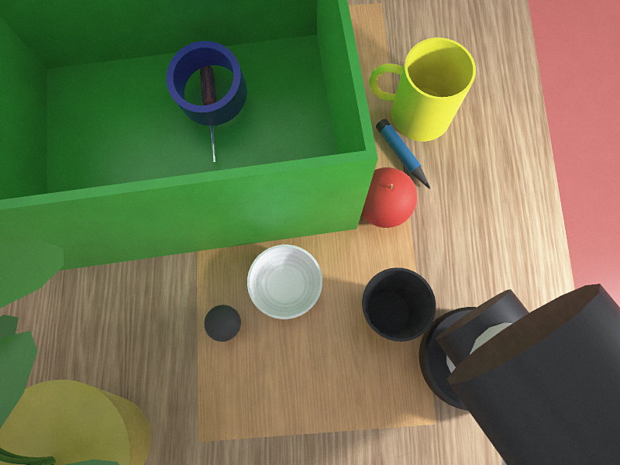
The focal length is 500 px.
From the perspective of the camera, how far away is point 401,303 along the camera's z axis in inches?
23.82

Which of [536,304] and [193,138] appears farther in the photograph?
[193,138]

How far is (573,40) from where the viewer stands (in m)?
1.650

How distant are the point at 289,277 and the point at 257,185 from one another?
19.8 centimetres

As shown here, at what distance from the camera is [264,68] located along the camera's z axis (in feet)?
2.279

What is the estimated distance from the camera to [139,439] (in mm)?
499

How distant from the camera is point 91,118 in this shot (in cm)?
67.6

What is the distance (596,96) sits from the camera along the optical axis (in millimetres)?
1595

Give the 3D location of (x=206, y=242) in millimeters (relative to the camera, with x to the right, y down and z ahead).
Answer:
(-124, 12, 595)

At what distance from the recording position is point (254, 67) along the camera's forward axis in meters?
0.695

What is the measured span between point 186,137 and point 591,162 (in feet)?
4.439

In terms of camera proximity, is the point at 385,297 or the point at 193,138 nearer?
the point at 385,297

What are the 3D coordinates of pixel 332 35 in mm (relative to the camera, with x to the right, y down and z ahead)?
(24, -215, 543)

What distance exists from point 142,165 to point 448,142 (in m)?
0.408

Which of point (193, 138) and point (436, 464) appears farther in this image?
point (193, 138)

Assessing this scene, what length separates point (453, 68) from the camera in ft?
2.027

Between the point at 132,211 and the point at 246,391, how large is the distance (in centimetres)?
25.7
